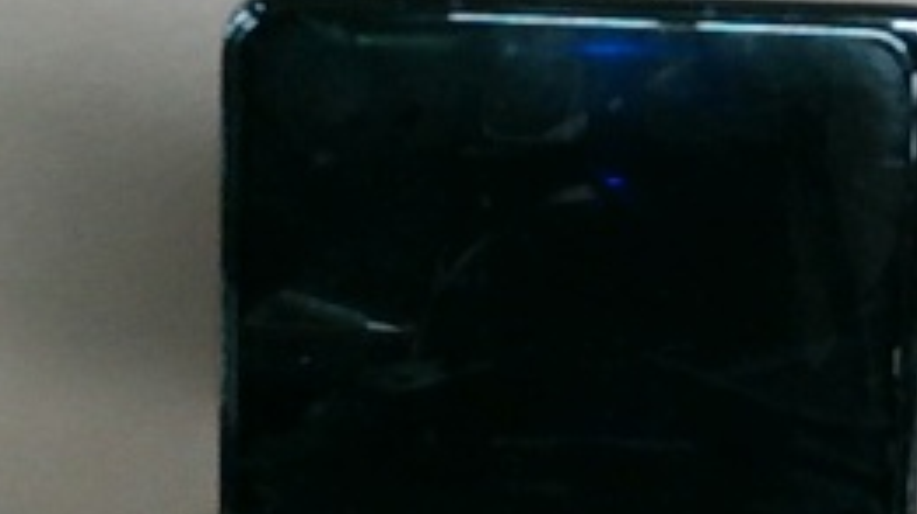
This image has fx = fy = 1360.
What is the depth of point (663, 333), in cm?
12.8
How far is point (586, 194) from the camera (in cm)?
12.7
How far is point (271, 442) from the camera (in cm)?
13.1
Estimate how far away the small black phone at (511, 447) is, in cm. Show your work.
Real size ≈ 6.6 cm
Opposite edges: (225, 445), (915, 451)
Size in the image = sqrt((915 - 225)^2 + (451 - 445)^2) = 690 px
Distance = focal length * real size / size in the image = 1360 * 6.6 / 690 = 13.0 cm
